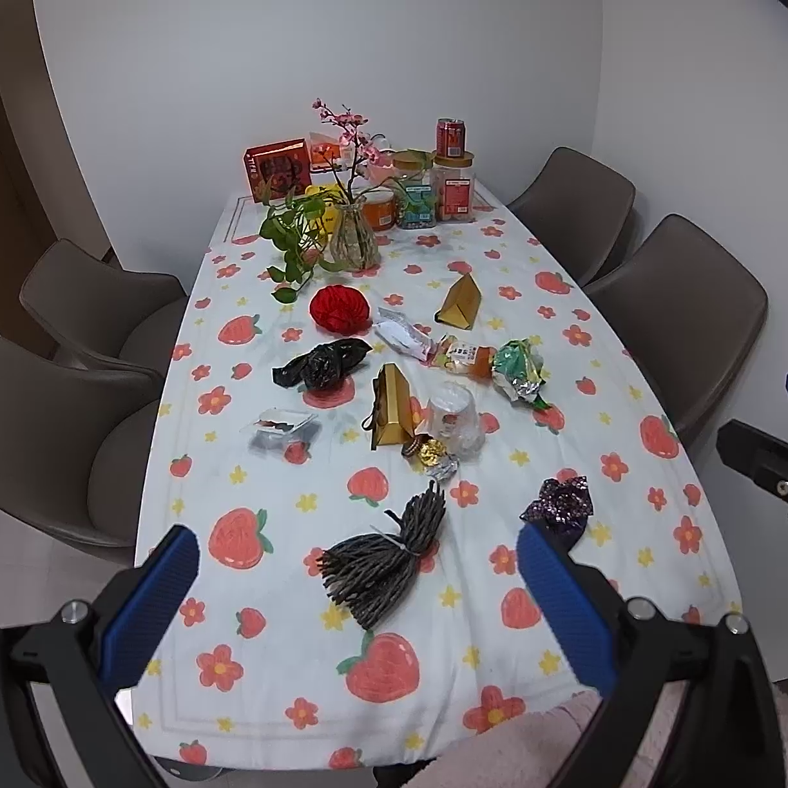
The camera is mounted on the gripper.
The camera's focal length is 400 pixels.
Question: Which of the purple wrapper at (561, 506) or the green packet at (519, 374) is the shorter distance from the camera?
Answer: The purple wrapper.

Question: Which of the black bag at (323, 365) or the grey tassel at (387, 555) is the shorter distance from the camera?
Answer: The grey tassel.

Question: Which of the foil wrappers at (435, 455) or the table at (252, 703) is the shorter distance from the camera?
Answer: The table.

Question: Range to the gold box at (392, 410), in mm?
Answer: 474mm.

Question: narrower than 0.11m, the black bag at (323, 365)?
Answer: Yes.

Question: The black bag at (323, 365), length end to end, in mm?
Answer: 133mm.

